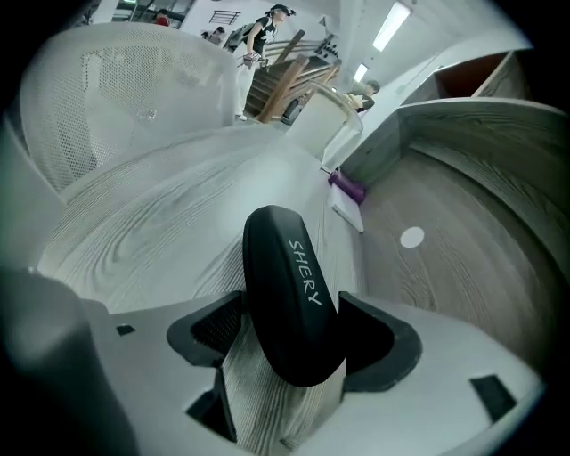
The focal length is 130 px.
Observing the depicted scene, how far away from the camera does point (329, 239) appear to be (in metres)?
0.243

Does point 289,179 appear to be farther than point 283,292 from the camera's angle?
Yes

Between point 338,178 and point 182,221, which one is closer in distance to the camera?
point 182,221

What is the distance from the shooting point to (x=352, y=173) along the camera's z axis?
1.461 ft

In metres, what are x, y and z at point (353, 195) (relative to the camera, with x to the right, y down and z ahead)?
(0.234, -0.114, 0.433)

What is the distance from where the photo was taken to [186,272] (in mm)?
96

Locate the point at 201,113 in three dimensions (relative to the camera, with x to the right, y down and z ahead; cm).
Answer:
(-20.1, -27.4, 23.2)

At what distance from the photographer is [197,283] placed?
9.7 cm

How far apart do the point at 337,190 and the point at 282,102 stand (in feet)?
9.401

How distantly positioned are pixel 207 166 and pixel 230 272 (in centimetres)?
15.8

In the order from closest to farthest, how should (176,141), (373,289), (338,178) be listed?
(176,141)
(373,289)
(338,178)

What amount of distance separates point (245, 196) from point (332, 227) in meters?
0.186

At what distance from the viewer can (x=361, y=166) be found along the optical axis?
1.377 feet

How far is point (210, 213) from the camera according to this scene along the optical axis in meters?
0.139

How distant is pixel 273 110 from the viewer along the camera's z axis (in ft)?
6.544

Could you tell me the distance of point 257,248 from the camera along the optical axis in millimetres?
110

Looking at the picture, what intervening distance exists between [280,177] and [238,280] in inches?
8.58
